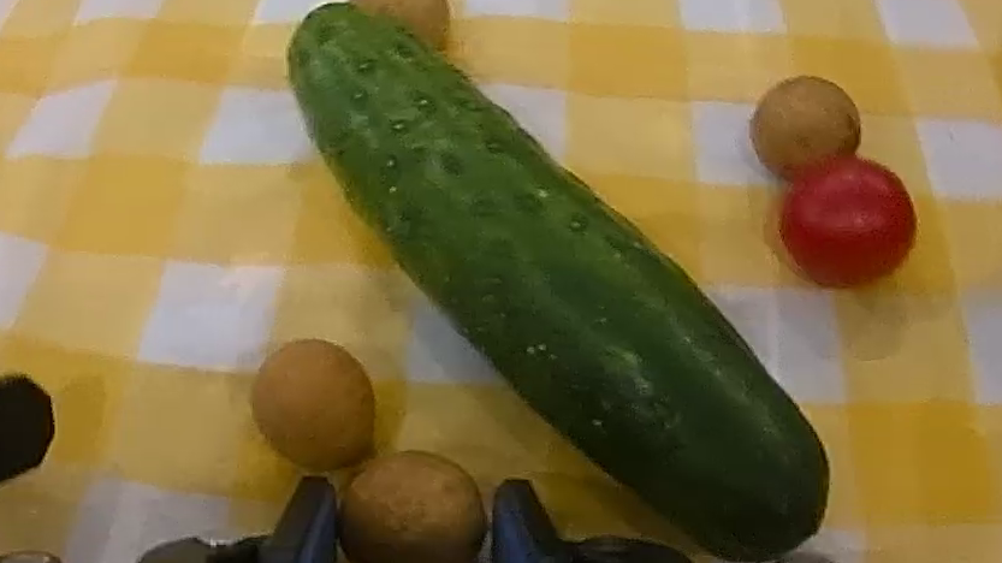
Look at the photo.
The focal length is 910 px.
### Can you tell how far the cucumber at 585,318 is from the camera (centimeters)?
14.8

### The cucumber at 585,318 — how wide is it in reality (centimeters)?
3.4

